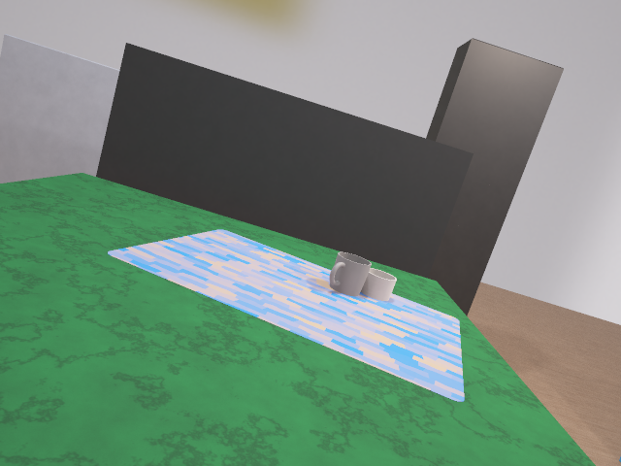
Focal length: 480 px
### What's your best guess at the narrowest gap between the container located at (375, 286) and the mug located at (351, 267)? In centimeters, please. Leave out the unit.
0.8

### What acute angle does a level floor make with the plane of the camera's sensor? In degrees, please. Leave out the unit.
80

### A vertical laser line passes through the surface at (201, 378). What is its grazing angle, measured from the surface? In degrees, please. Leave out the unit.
90

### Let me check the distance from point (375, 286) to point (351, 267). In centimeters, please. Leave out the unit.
8.3

